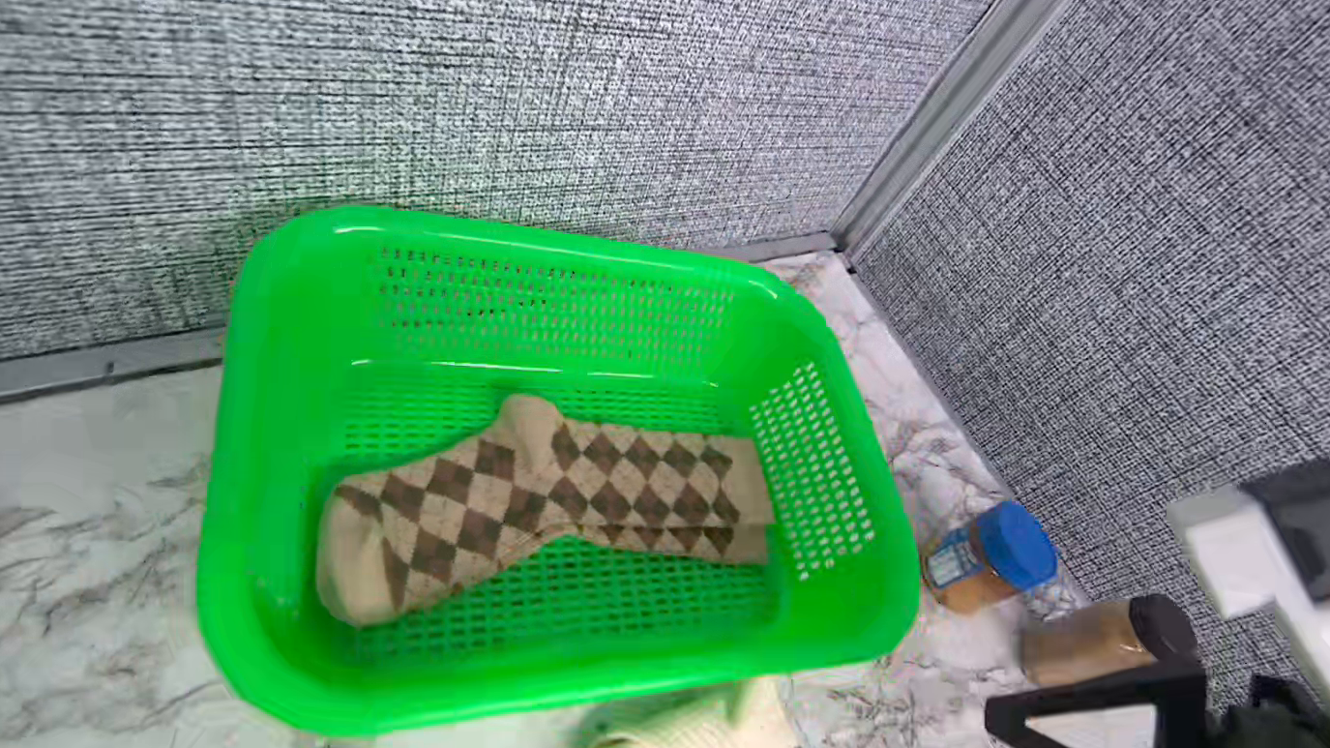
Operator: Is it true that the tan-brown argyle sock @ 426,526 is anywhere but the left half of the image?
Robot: No
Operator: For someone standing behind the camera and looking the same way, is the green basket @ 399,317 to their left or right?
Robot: Left
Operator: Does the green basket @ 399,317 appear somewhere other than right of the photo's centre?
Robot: Yes
